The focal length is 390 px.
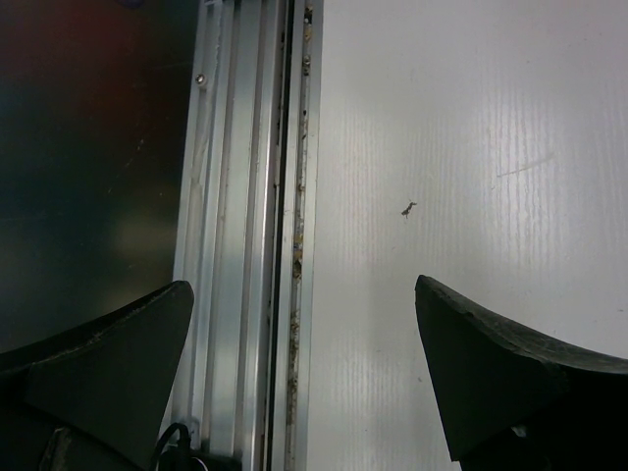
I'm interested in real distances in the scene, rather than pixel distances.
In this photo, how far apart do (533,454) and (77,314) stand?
40.4cm

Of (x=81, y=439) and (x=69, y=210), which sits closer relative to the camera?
(x=81, y=439)

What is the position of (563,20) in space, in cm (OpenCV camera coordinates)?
(16.5, -14.6, 25.6)

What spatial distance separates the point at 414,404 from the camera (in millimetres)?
249

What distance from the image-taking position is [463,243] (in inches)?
10.05

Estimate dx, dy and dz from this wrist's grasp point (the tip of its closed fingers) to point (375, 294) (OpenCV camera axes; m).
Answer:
(0.047, 0.020, 0.121)

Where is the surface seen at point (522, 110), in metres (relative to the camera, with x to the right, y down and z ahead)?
(0.138, -0.085, 0.256)

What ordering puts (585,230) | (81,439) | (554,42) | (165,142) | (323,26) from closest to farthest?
(81,439) → (585,230) → (554,42) → (323,26) → (165,142)

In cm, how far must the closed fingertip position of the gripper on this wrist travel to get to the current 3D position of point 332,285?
13.5

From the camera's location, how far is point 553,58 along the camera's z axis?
254 millimetres

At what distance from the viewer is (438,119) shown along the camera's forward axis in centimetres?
27.5

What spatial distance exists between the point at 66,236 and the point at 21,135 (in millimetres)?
158

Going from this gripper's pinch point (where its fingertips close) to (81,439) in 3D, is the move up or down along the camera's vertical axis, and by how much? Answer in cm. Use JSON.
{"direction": "down", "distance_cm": 2.3}

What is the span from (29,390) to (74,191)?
397mm

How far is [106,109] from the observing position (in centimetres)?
40.3

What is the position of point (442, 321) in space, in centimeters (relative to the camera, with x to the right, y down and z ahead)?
(3.9, 2.5, 11.8)

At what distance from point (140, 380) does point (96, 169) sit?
35.3cm

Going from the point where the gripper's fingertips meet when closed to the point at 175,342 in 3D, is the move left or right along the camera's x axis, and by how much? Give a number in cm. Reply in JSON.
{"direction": "left", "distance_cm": 4.3}

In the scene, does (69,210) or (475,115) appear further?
(69,210)

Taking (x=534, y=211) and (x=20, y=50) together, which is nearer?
(x=534, y=211)

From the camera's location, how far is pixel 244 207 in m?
0.32

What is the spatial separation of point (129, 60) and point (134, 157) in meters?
0.11

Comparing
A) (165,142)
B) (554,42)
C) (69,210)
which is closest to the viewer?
(554,42)

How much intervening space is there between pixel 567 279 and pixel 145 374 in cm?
23.4

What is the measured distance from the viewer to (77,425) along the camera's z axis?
0.08 meters

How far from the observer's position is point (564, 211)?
9.32 inches

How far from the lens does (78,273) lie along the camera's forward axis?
0.38 meters
